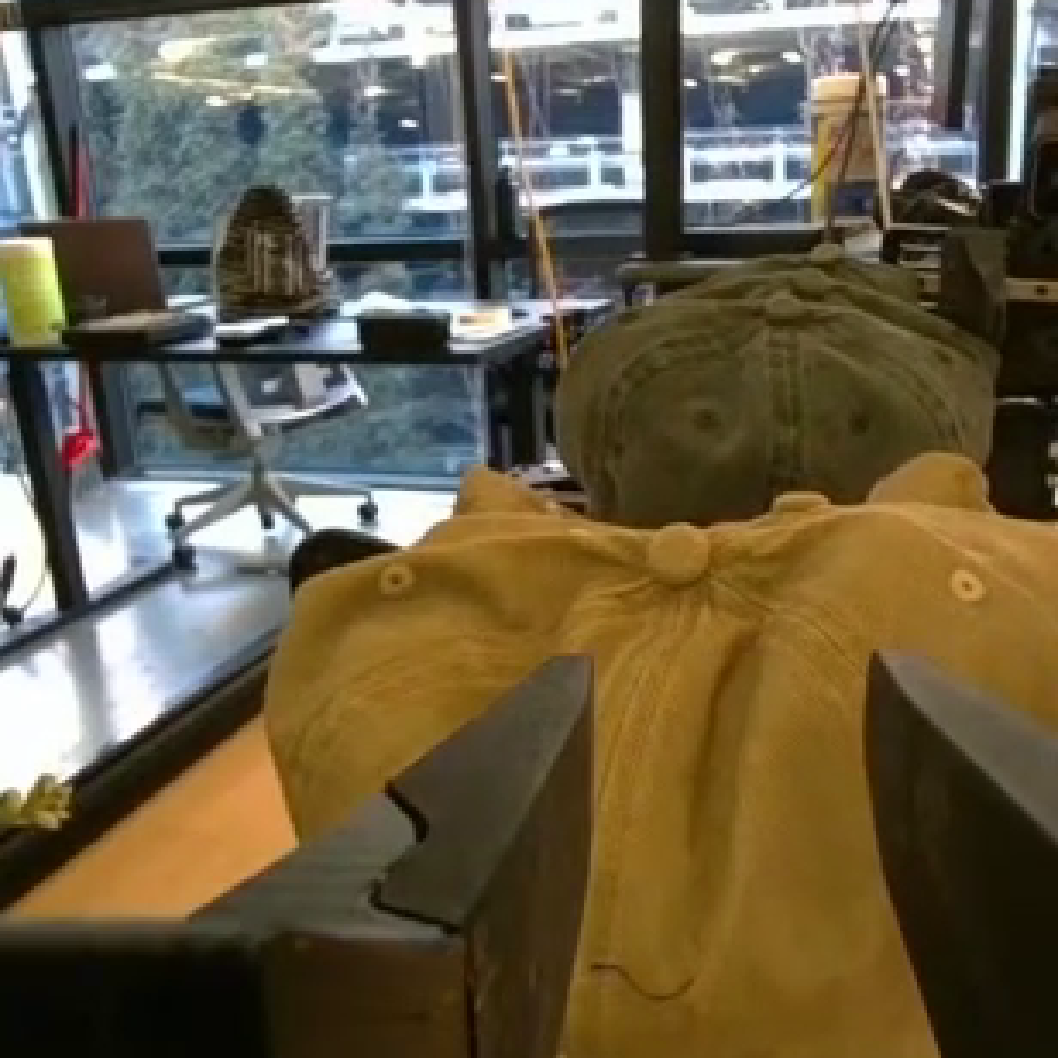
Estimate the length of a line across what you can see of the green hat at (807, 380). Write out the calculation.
Real size ≈ 19.5 cm
Edges: (561, 433), (984, 343)
Size in the image = √((984 − 561)² + (433 − 343)²) = 432 px
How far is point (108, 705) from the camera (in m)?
2.565
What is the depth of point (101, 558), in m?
3.472
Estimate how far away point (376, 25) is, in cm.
362.1
